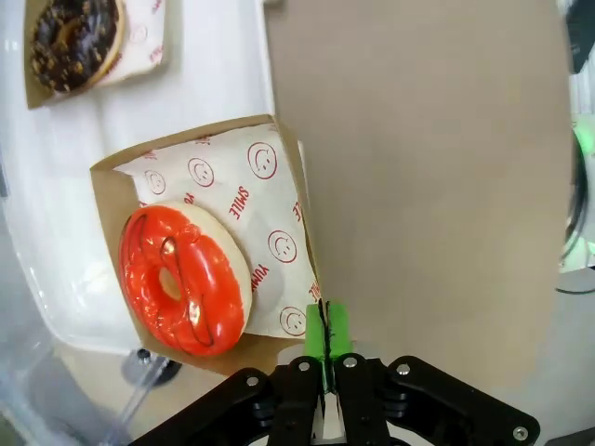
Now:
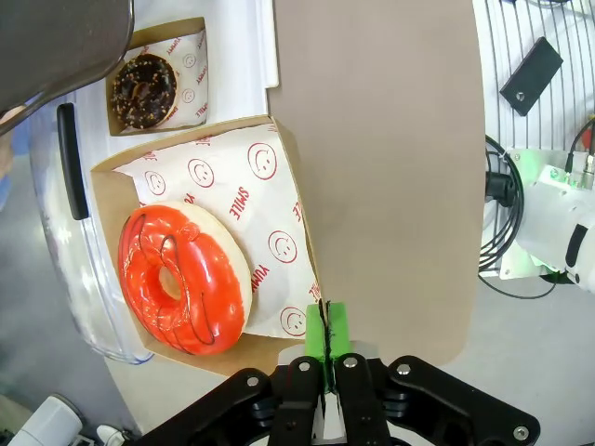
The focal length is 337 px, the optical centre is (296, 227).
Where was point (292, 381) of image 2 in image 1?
on the gripper
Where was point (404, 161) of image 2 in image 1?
[479, 117]
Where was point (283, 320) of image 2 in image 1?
moved
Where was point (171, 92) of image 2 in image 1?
[109, 26]
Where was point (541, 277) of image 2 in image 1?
[591, 268]
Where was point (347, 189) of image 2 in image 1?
[397, 162]
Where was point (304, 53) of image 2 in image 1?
out of view
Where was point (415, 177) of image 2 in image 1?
[493, 141]
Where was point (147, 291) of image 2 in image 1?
moved
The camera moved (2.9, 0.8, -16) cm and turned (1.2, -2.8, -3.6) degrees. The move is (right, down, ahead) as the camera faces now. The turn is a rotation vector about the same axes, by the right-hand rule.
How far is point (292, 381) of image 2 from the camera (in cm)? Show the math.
Same point in image 1: it moves with the camera, so can't triangulate
Depth by eye ≈ 9.7 cm
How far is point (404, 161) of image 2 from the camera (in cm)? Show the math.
Same point in image 1: (479, 117)
Lens distortion: too large to triangulate
Depth by eye ≈ 37.9 cm
